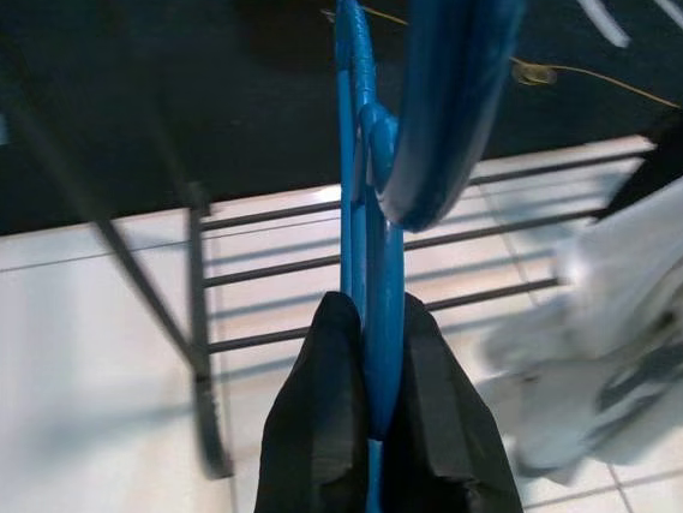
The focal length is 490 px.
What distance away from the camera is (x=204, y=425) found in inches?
26.77

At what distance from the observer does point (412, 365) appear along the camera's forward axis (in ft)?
0.232

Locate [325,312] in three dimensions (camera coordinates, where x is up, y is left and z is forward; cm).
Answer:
(-1.0, 0.3, 8.4)

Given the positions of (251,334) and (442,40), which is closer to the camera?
(442,40)

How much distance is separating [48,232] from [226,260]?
1.116ft

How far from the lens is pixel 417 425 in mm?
64

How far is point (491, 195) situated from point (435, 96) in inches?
37.71

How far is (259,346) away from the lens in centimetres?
79.6

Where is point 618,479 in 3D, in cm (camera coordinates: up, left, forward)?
(-32.5, -40.3, 71.5)

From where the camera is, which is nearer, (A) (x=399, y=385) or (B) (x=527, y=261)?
(A) (x=399, y=385)

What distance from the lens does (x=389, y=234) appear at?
0.233 ft

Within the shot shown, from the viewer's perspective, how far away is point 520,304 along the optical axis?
86.1 cm

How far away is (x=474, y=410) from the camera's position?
0.066m

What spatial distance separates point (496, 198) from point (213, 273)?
1.887 ft

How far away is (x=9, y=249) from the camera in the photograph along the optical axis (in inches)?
33.53

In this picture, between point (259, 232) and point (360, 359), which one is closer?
point (360, 359)
